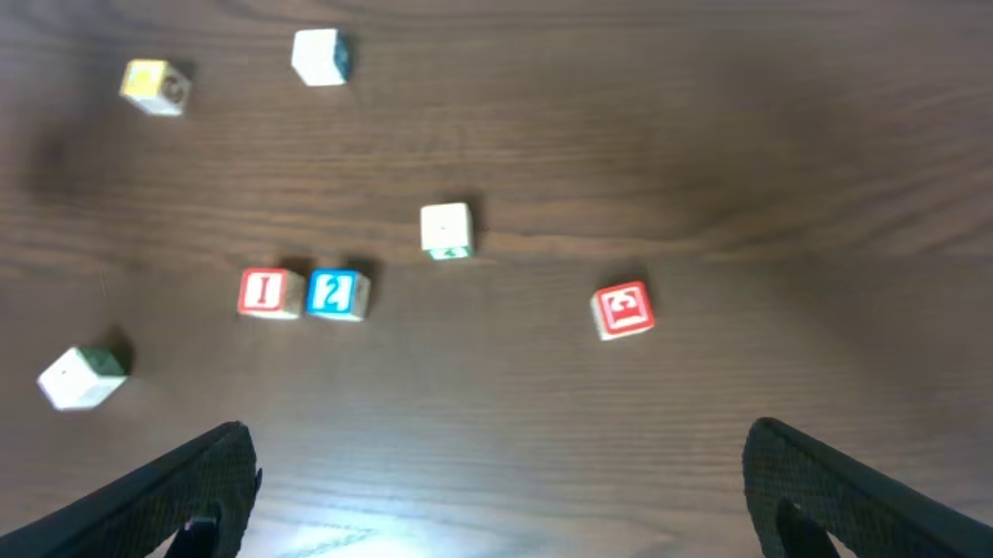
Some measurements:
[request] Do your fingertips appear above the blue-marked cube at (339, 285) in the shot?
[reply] No.
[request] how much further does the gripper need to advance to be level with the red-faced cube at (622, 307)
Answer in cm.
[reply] Close to 20.6 cm.
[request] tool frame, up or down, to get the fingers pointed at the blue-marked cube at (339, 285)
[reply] It's down.
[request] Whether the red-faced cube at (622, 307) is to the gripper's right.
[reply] yes
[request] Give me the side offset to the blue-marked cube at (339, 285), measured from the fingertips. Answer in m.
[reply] Around 0.102 m left.
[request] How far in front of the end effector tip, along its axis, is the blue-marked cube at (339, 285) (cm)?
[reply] 22.7 cm.
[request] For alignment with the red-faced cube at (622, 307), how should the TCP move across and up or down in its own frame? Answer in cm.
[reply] Shift 8.0 cm right and 7.6 cm down.
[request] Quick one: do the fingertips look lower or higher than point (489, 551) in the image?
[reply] In the image, the fingertips appear higher than point (489, 551).
